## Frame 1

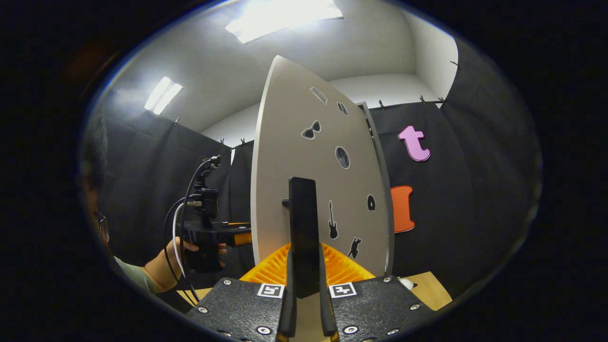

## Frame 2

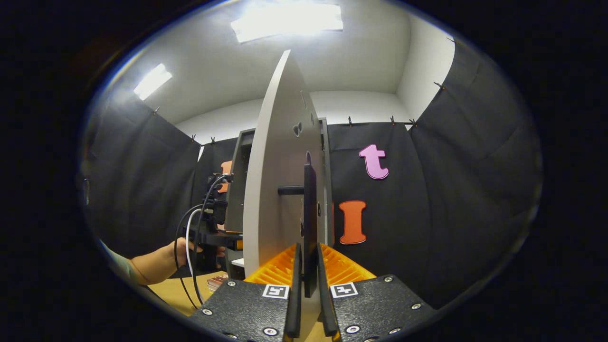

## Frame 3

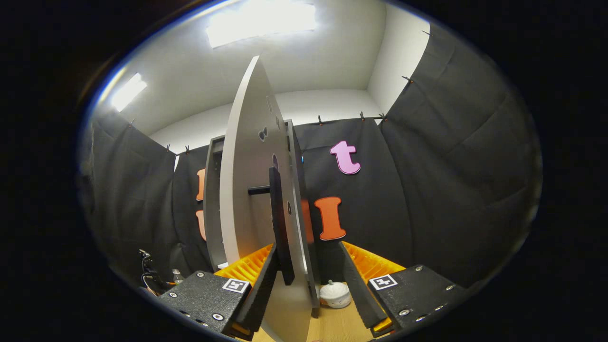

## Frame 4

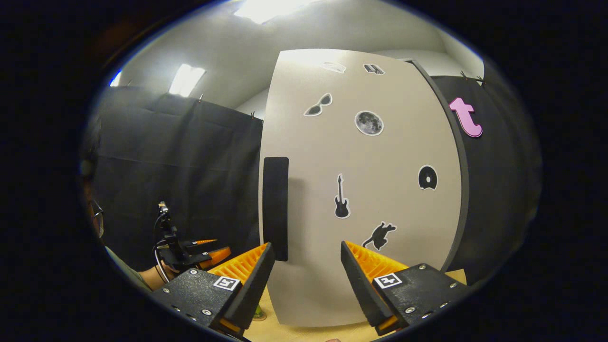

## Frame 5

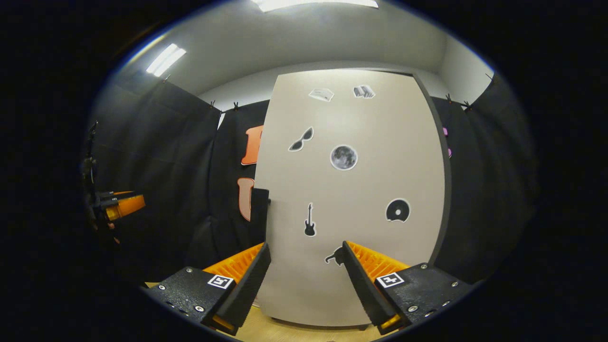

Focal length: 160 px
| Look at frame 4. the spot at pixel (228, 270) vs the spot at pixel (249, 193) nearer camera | spot at pixel (228, 270) |
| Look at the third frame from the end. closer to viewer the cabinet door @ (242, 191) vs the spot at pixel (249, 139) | cabinet door @ (242, 191) |
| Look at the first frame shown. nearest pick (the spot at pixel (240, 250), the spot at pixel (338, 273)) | spot at pixel (338, 273) |
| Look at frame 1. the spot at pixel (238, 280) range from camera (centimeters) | 6 |
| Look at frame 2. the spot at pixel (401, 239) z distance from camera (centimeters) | 69 |
